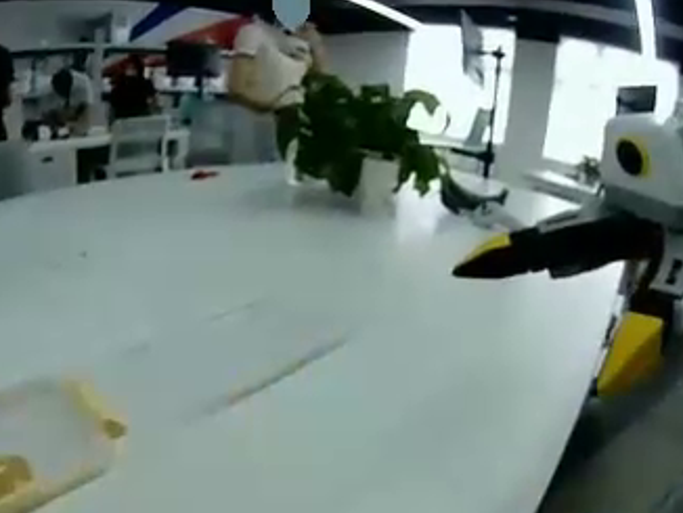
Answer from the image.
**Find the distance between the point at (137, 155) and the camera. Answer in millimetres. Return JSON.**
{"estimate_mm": 2882}

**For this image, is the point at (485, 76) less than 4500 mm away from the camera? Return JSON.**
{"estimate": true}

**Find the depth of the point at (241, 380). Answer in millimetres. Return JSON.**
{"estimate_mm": 322}

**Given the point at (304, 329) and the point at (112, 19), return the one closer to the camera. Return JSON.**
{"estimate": "point at (304, 329)"}

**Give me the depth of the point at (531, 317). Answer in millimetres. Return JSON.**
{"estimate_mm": 512}

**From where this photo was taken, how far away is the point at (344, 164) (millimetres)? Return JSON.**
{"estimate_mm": 876}

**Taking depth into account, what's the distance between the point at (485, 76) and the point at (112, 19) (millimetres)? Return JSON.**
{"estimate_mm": 4320}

